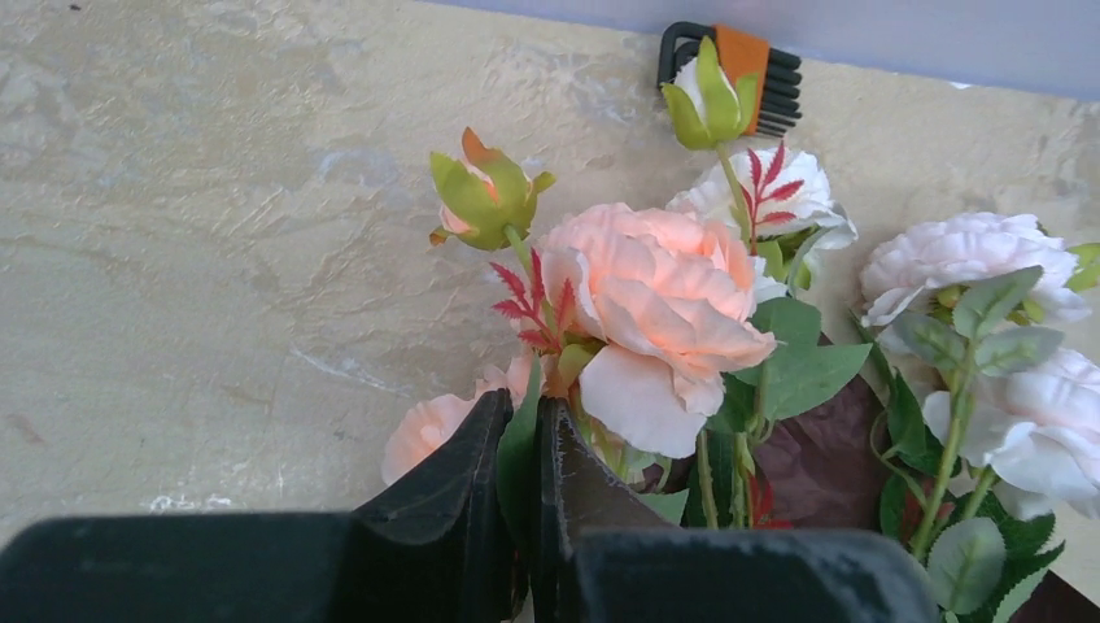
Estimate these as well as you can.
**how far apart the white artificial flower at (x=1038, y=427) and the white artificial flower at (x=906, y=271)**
7.8 cm.

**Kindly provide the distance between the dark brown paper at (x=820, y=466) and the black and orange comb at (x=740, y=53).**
19.2 cm.

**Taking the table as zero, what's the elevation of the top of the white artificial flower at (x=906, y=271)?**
5.8 cm.

